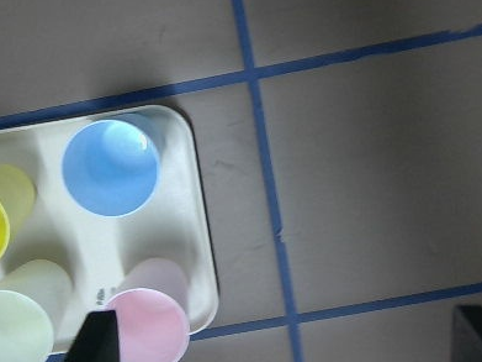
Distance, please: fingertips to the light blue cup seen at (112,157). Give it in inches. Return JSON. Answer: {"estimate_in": 14}
